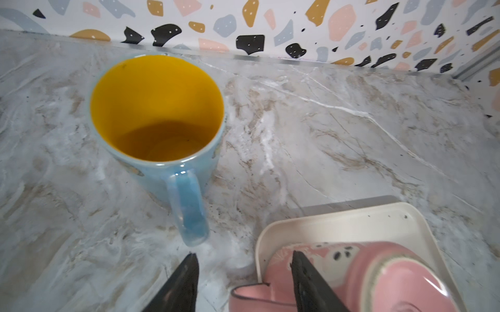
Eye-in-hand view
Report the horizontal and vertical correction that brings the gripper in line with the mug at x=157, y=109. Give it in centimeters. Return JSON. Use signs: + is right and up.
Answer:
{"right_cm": -8, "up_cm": 6}
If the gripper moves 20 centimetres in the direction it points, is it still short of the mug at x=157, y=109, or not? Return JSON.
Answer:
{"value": false}
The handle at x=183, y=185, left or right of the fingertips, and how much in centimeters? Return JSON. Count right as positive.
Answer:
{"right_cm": -4}
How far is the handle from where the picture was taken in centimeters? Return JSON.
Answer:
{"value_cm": 11}
